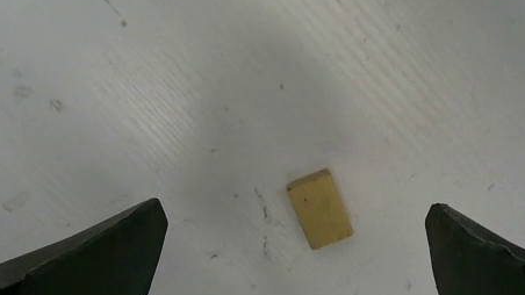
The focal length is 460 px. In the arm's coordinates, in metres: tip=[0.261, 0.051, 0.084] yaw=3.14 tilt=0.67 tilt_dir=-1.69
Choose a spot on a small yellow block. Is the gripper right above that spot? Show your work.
Small yellow block: pixel (321, 209)
Spot straight below the gripper: (287, 163)
Offset right in the picture: about 0.015 m
Offset up in the picture: about -0.020 m
Picture right, in the arm's axes = (cos(yaw), sin(yaw)) = (cos(3.14), sin(3.14)) = (-1.000, 0.002)
Picture up, in the arm's axes = (-sin(yaw), cos(yaw)) = (-0.002, -1.000)
Move = offset right * picture right + offset up * picture up = 0.015 * (-1.000, 0.002) + (-0.020) * (-0.002, -1.000) = (-0.015, 0.020) m
New position = tip + move = (0.261, 0.051) + (-0.015, 0.020) = (0.246, 0.071) m
Length of the move = sqrt((-0.015)^2 + 0.020^2) = 0.025 m
Lined up (within 0.02 m)? 0.025 >= 0.02, so no
